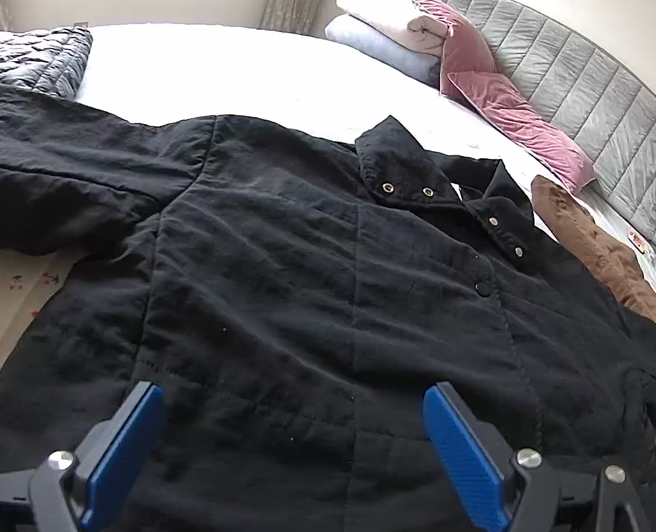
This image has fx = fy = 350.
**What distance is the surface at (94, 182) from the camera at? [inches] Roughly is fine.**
7 inches

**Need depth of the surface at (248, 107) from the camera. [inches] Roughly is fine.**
19 inches

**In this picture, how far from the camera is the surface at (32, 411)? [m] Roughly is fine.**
0.10 meters

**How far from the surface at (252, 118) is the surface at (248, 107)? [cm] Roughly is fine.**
17 centimeters

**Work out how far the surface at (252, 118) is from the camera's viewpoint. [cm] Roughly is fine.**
32 centimeters

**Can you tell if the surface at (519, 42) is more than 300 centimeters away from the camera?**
no

